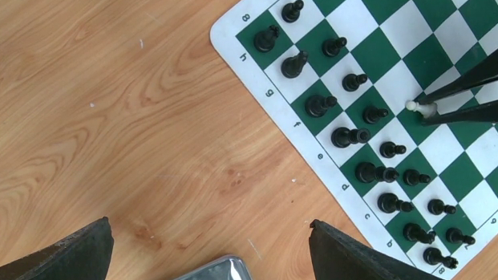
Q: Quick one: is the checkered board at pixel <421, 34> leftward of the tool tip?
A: nope
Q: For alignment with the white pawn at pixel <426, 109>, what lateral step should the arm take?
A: right: 19.7 centimeters
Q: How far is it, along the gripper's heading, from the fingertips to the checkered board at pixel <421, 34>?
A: 23.0 centimeters
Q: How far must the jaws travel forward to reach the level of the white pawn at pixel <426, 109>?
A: 17.7 centimeters
